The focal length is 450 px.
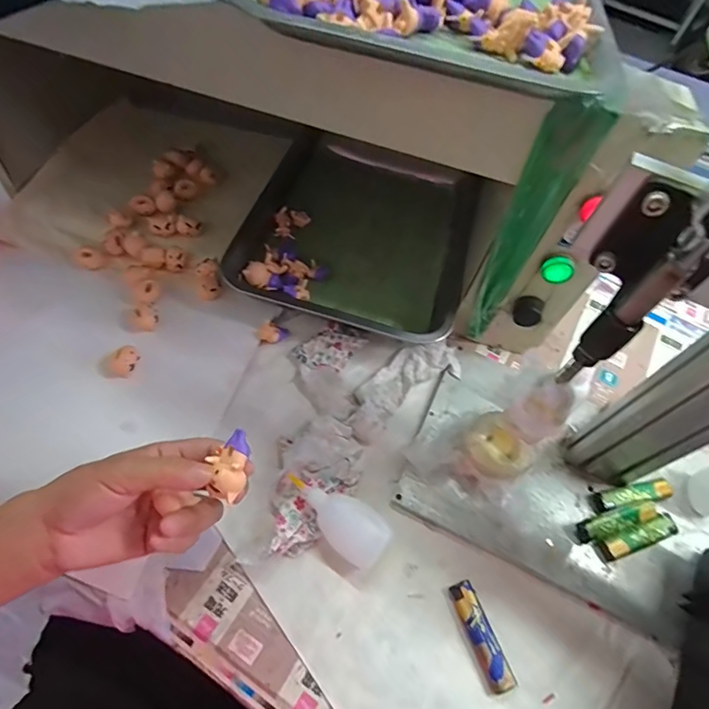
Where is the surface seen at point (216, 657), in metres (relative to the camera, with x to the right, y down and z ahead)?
(-0.107, 0.235, 0.347)

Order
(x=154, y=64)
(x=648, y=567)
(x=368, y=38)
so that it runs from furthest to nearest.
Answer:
(x=648, y=567)
(x=154, y=64)
(x=368, y=38)

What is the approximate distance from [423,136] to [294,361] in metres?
0.255

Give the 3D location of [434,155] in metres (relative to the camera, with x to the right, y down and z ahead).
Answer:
(0.074, -0.184, 0.413)

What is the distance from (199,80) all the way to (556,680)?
1.903 feet

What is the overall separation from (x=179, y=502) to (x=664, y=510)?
0.440m

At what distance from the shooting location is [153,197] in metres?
0.539

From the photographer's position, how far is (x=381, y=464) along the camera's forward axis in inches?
17.33

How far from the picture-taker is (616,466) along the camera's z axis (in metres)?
0.431

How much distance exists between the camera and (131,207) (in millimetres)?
549

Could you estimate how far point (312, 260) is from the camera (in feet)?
1.778

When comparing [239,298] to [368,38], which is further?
[239,298]

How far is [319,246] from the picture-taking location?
56.6 cm

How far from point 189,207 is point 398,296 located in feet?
0.953

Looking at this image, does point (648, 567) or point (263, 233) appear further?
point (263, 233)

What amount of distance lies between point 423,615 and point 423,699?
0.057 meters

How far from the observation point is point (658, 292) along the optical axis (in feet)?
0.746

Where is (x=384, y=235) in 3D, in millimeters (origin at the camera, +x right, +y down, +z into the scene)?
(41, -162, 610)

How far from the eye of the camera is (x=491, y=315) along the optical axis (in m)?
0.497

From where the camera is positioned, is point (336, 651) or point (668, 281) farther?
point (336, 651)

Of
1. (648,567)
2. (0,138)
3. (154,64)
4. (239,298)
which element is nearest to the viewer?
(154,64)

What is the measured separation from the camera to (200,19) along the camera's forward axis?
321 mm

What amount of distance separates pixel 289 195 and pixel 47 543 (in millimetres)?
462
